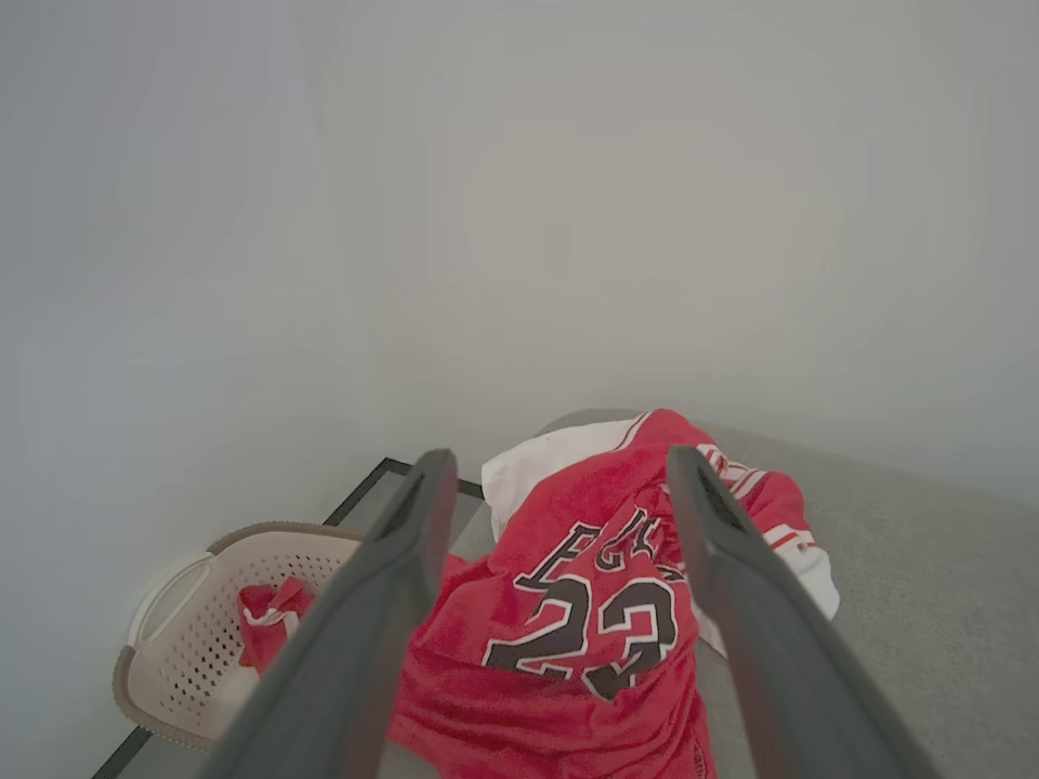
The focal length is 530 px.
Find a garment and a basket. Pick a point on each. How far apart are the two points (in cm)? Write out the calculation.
Garment: pixel (551, 667), depth ~ 26.0 cm
Basket: pixel (180, 652), depth ~ 54.6 cm
Offset in the image plane ~ 42.9 cm
Depth offset = 54.6 - 26.0 = 28.6 cm
Total distance = sqrt(offset in the image plane**2 + depth offset**2) = sqrt(42.9**2 + 28.6**2) = 51.6 cm
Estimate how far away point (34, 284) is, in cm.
37.8
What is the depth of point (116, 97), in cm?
40.0
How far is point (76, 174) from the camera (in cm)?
38.7
